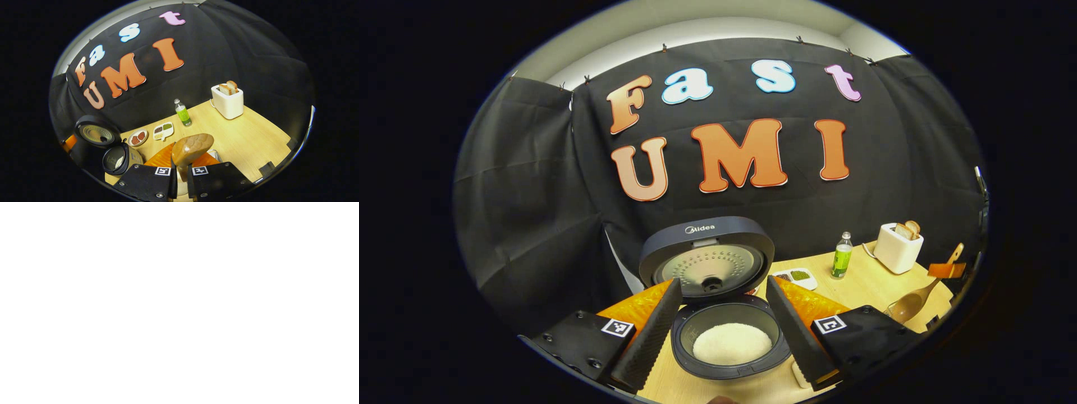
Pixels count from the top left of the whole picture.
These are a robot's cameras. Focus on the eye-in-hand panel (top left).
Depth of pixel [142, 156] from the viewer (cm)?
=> 44.2 cm
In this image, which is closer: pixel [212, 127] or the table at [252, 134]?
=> the table at [252, 134]
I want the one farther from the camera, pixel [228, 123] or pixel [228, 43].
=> pixel [228, 43]
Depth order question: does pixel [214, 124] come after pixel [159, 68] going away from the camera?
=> nope
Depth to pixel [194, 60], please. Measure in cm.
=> 65.8 cm
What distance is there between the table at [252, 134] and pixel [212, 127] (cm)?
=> 24.3 cm
